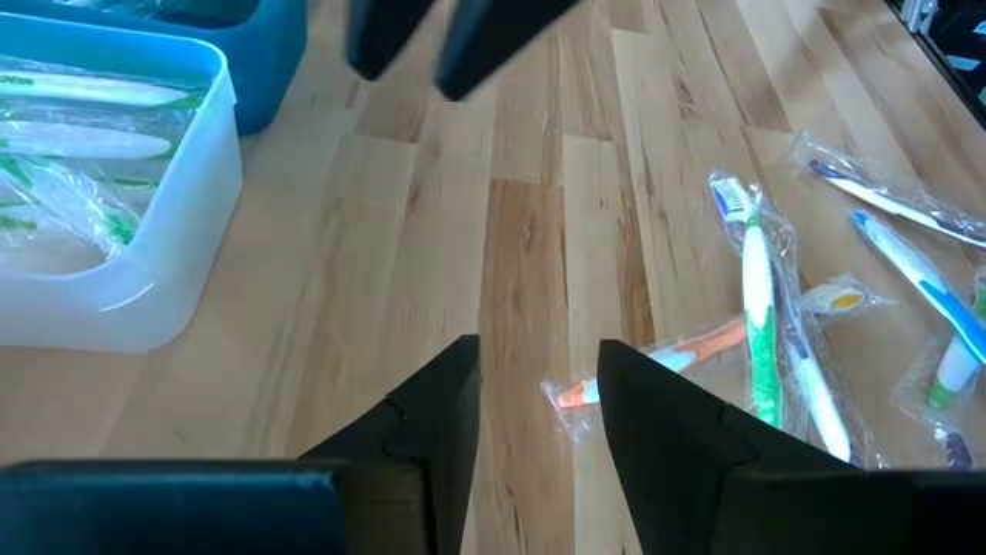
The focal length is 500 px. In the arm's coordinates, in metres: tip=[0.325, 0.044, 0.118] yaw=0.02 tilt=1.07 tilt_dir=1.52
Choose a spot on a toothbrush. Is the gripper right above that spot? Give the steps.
Toothbrush: at (848, 182)
Where the gripper would land: (487, 518)
Error right in the image ≈ 0.244 m
Error up in the image ≈ 0.219 m
Image right, in the arm's axes = (cos(yaw), sin(yaw)) = (cos(0.02), sin(0.02)) = (1.000, 0.020)
Image up, in the arm's axes = (-sin(yaw), cos(yaw)) = (-0.020, 1.000)
Move = error right × image right + error up × image up = 0.244 × (1.000, 0.020) + 0.219 × (-0.020, 1.000) = (0.240, 0.224) m
Goal = tip + move = (0.325, 0.044) + (0.240, 0.224) = (0.565, 0.268) m
Distance to move = √(0.240² + 0.224²) = 0.328 m
Lined up (within 0.02 m)? 0.328 ≥ 0.02, so no
